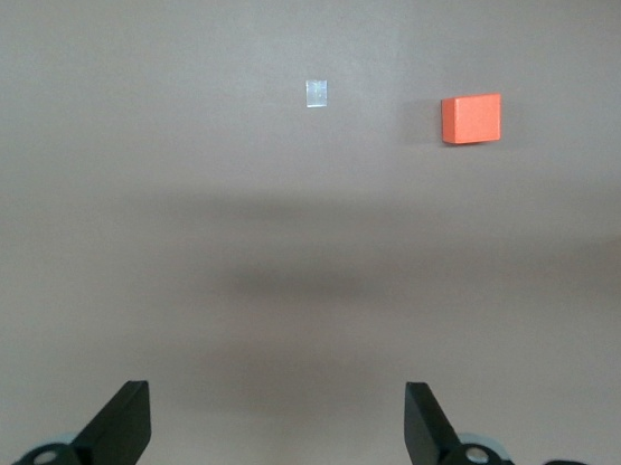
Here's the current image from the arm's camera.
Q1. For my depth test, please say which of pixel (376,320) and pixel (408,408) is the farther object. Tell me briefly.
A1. Pixel (376,320) is more distant.

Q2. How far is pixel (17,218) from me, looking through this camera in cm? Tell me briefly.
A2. Close to 54.9 cm.

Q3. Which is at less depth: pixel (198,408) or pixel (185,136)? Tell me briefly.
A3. It looks like pixel (185,136) is nearer.

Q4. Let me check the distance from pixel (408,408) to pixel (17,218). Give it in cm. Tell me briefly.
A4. Approximately 58.0 cm.

